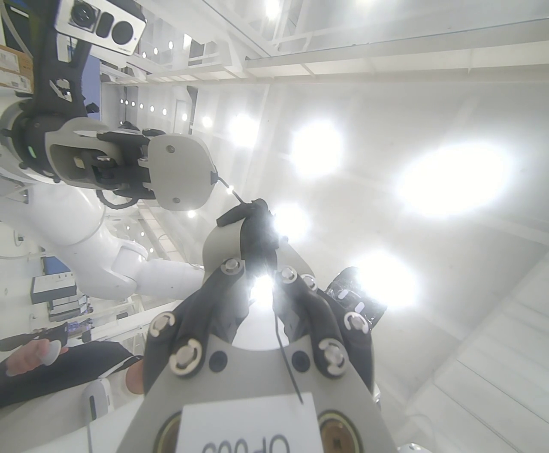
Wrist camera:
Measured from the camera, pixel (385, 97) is 386.2 cm away.
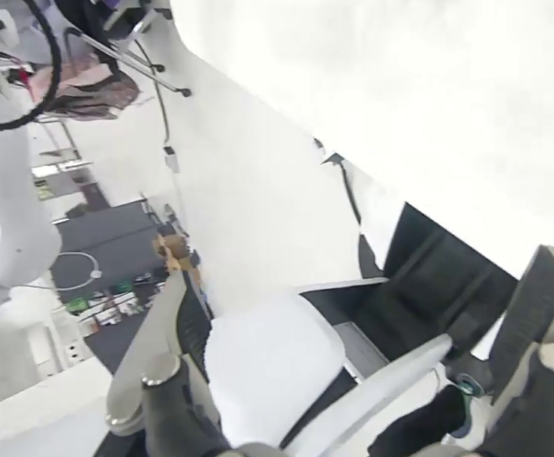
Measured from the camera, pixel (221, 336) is 44.0 cm away.
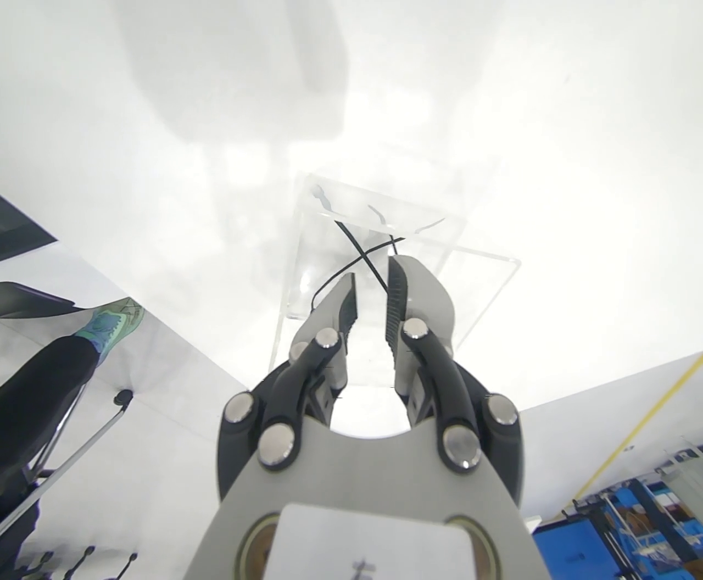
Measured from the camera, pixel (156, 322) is 94.3 cm away.
